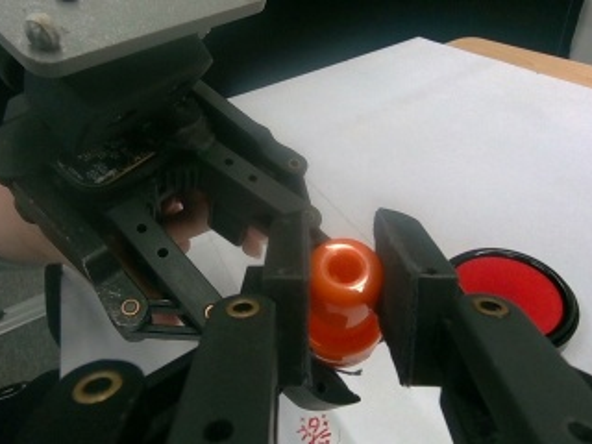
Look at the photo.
Which of the glossy orange stamp at (341, 298) and point (513, 100) is at the front, depth-wise?
glossy orange stamp at (341, 298)
How much distance separates the camera from point (563, 261), in m?
0.229
Quick one: depth of point (341, 178), in m?
0.331
From this vantage point, how far off is point (406, 74), in m?
0.469
Please tell me whether point (224, 50) or point (415, 26) is farther from the camera.
point (415, 26)
Would you say point (563, 304) sits under 0.3 m away from the camera?
yes
